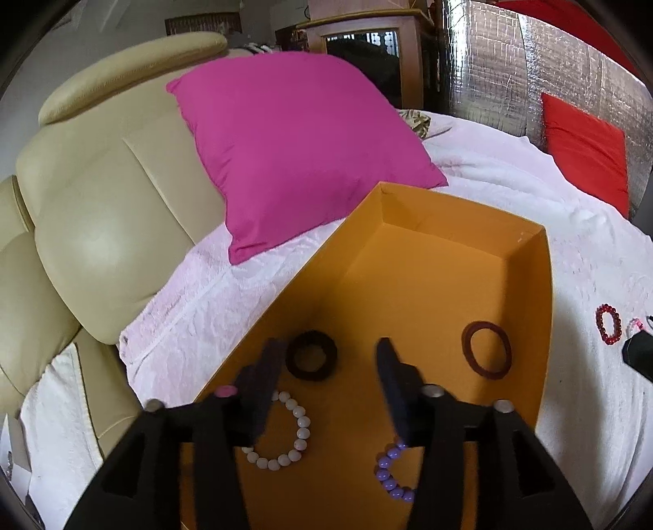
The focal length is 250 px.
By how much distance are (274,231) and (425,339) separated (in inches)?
8.36

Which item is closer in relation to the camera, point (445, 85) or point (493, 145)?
point (493, 145)

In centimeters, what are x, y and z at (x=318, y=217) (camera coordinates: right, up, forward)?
(-0.9, 8.2, 32.2)

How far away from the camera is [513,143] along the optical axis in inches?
16.15

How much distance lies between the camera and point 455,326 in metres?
0.20

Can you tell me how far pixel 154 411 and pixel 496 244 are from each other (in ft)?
1.02

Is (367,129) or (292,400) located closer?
(292,400)

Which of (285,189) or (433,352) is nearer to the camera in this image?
(433,352)

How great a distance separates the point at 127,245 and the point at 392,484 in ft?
1.31

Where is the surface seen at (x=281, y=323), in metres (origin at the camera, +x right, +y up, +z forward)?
(-0.035, -0.034, 0.193)

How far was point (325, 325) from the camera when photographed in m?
0.23

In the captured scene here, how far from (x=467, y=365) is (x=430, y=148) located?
47.6 centimetres

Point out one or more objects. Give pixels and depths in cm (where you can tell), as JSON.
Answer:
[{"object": "white bead bracelet", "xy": [286, 440]}, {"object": "pink cushion", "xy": [294, 151], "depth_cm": 27.9}, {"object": "cream sofa", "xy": [102, 204]}, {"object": "purple bead bracelet", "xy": [392, 475]}, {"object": "orange box", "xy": [527, 245], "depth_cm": 20.3}, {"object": "dark red ring", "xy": [487, 350]}]

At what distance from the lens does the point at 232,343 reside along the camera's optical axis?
23.5 centimetres

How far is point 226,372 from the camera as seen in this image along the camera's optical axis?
0.512 feet

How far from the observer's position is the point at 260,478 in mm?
140

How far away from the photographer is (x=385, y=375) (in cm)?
9.2

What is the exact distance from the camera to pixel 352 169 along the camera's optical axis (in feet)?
1.01
